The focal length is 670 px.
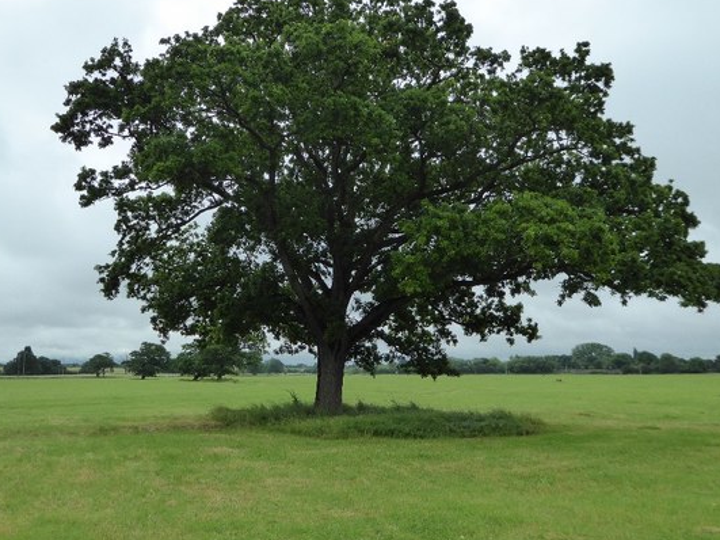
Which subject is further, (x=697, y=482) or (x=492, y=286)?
(x=492, y=286)

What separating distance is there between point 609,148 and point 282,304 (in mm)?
14767

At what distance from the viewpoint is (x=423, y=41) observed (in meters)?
28.2

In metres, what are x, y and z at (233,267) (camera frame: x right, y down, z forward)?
(-5.63, -0.09, 29.71)

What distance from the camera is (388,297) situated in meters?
27.4

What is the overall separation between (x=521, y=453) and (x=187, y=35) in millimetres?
19365

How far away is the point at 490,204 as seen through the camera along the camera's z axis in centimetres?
2337

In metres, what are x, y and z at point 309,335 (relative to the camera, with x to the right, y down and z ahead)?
(-2.40, 3.14, 32.00)

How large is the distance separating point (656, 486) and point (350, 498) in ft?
22.3

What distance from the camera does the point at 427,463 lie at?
17773 millimetres

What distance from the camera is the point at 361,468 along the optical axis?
16764 mm

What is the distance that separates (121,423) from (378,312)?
12.2 metres

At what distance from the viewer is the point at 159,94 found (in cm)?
2475

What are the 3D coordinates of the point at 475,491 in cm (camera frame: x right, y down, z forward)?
(236, 455, 1394)

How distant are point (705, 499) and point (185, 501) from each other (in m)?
10.1

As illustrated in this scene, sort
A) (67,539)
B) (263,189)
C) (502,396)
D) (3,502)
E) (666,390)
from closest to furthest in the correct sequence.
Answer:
(67,539), (3,502), (263,189), (502,396), (666,390)

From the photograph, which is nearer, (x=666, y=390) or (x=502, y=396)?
(x=502, y=396)

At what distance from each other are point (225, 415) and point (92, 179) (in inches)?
454

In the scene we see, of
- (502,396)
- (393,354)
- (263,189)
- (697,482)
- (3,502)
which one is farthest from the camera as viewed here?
(502,396)

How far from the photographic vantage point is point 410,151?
2621cm

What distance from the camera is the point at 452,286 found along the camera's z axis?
27572 millimetres

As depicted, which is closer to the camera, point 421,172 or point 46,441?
point 46,441

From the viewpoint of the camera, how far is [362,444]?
21.6 meters
